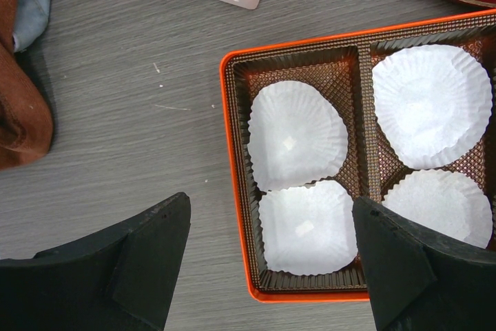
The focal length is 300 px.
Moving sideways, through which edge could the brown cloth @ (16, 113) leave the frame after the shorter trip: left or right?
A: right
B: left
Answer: B
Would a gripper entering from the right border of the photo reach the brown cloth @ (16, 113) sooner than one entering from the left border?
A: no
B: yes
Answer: A
